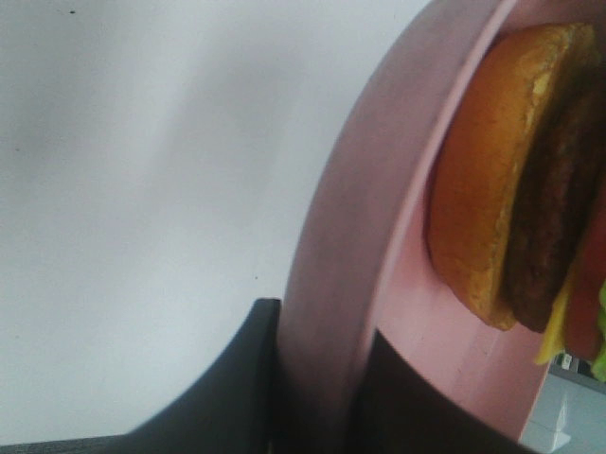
Operator: Camera-to-burger at (521, 189) range?
Robot: 12.4 cm
Operator: Need depth of the pink plate at (379, 237) from the camera.
Robot: 7.2 cm
Operator: Need depth of the point at (521, 17) from the camera.
Robot: 13.2 cm
Operator: When you look at this photo, can you tell me which of the two, the point at (62, 119) or the point at (161, 374), is positioned farther away from the camera that took it?
Robot: the point at (161, 374)
